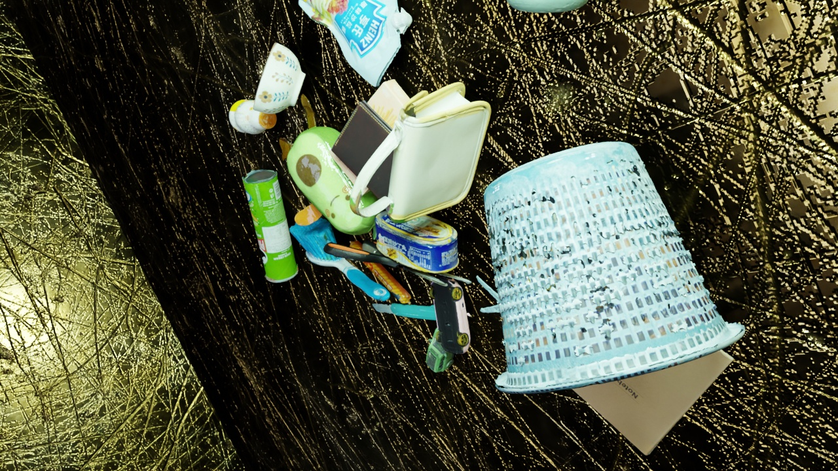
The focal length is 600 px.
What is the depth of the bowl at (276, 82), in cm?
97.3
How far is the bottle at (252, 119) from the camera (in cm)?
111.6
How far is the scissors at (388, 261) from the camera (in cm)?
90.5
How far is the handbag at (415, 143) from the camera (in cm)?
72.1
